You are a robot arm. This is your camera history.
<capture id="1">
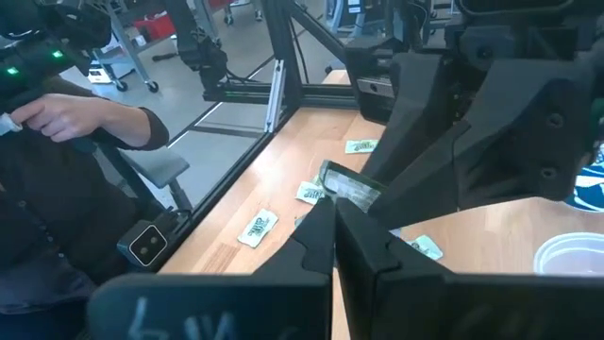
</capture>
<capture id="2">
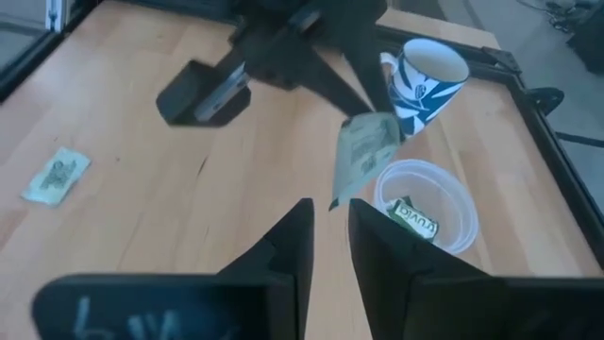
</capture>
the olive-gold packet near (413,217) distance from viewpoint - 338 mm
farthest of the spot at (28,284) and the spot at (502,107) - The spot at (502,107)
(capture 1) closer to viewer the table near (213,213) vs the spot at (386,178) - The spot at (386,178)
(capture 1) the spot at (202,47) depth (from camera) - 739 mm
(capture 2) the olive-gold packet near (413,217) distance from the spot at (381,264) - 283 mm
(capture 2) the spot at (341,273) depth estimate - 299 mm
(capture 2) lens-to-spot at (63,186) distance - 296 mm
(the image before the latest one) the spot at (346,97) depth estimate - 650 mm
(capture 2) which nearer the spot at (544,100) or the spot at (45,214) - The spot at (45,214)
